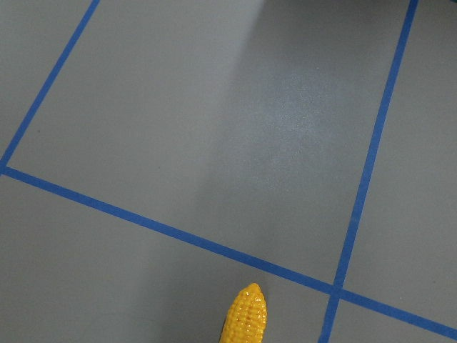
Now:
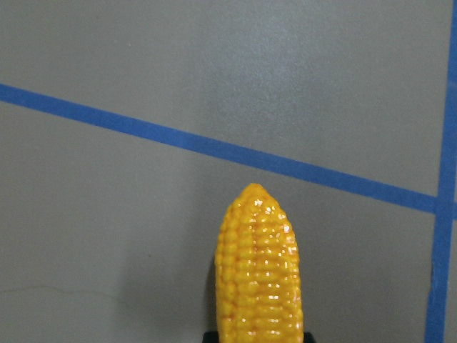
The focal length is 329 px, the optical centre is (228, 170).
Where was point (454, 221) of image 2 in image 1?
[340, 299]
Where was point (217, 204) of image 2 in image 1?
[213, 278]
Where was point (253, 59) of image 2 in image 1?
[241, 197]
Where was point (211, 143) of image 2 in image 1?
[213, 244]
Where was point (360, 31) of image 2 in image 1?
[303, 182]
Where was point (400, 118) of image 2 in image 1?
[318, 238]
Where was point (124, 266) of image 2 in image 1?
[164, 306]
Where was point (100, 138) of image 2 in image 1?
[156, 237]
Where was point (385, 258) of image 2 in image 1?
[299, 316]
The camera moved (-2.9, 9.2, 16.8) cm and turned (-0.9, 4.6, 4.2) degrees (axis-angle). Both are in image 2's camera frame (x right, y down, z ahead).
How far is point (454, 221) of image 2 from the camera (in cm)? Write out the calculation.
Match in image 1: (340, 299)
Lens distortion: small
With the camera's turn undone = (340, 299) rotated by (0.9, -4.6, -4.2) degrees = (319, 283)
Disparity in x = 319 - 454 = -135 px
Pixels from centre = 319 - 228 = 91 px
Depth = (focal length * move right - pixels from centre * move ahead) / disparity = (329 * (-2.9) - 91 * 16.8) / (-135) = (-954.1 - 1528.8) / (-135) = -2482.9 / (-135) = 18.4 cm
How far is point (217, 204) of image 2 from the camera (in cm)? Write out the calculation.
Match in image 1: (213, 278)
Lens distortion: small
With the camera's turn undone = (213, 278) rotated by (0.9, -4.6, -4.2) degrees = (194, 275)
Disparity in y = 275 - 204 = 71 px
Pixels from centre = 275 - 170 = 105 px
Depth = (focal length * move down - pixels from centre * move ahead) / disparity = (329 * 9.2 - 105 * 16.8) / 71 = (3026.8 - 1764) / 71 = 1262.8 / 71 = 17.8 cm
